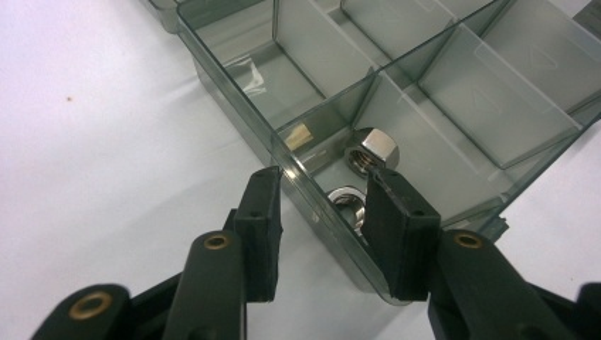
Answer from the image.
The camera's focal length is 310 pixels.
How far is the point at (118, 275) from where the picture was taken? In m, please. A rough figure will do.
0.12

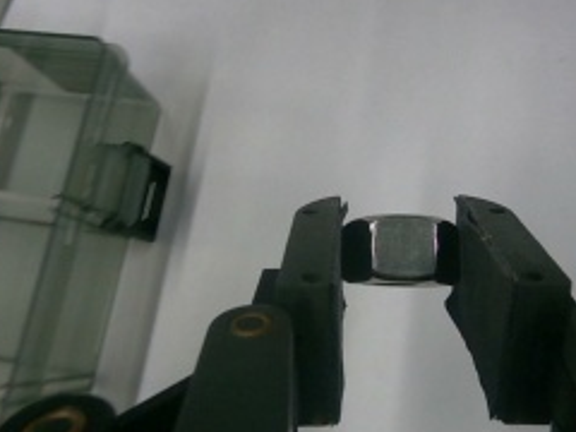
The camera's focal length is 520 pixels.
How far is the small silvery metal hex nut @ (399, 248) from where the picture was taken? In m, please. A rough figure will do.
0.08

